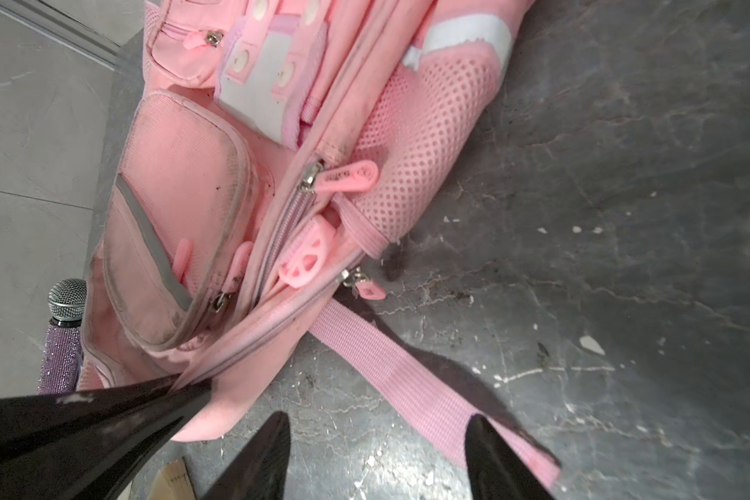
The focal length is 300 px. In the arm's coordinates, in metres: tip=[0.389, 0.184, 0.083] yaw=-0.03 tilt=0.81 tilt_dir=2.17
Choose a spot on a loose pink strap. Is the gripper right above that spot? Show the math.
Loose pink strap: at (385, 359)
Spot straight below the gripper: (456, 382)
Offset right in the image ≈ -0.042 m
Offset up in the image ≈ 0.008 m
Image right, in the arm's axes = (cos(yaw), sin(yaw)) = (cos(-0.03), sin(-0.03)) = (1.000, -0.030)
Image up, in the arm's axes = (-sin(yaw), cos(yaw)) = (0.030, 1.000)
Move = offset right × image right + offset up × image up = -0.042 × (1.000, -0.030) + 0.008 × (0.030, 1.000) = (-0.042, 0.009) m
Target = tip + move = (0.389, 0.184) + (-0.042, 0.009) = (0.347, 0.193) m
Length of the move = √((-0.042)² + 0.009²) = 0.043 m
Lined up (within 0.02 m)? 0.043 ≥ 0.02, so no
